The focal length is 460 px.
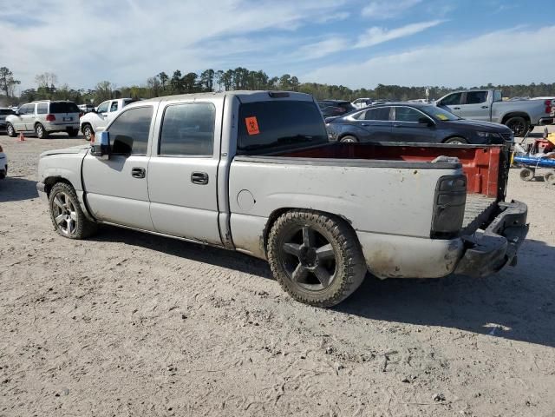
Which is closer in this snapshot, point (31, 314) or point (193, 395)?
point (193, 395)

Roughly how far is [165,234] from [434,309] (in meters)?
2.73

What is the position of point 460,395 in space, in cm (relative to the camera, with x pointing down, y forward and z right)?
(112, 278, 109)

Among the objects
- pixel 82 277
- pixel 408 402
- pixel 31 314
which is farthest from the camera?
pixel 82 277

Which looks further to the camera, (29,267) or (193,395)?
(29,267)

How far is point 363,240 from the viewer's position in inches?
138

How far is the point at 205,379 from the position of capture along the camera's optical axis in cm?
298

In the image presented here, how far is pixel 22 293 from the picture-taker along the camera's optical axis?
4.34 m

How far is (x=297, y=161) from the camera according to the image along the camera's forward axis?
3732 millimetres

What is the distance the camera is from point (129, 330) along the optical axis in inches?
142

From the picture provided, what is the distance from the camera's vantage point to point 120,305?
4.05 metres

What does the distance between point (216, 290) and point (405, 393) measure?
2043 mm

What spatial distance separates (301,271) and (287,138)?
1491mm

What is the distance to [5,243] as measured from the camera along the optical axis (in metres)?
5.85

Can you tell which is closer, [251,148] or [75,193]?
[251,148]

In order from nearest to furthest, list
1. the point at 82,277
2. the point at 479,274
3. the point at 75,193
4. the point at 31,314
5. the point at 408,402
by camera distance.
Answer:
the point at 408,402 < the point at 479,274 < the point at 31,314 < the point at 82,277 < the point at 75,193

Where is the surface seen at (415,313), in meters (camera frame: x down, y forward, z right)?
(0.87, 3.85, 1.14)

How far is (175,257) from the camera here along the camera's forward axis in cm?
521

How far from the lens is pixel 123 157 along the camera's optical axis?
5023mm

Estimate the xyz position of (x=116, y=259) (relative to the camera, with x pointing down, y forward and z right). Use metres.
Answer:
(0.57, 5.20, -1.80)

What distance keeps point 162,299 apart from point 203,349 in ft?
3.23

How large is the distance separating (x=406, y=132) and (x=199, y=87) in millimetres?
38393

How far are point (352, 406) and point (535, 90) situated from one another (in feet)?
257
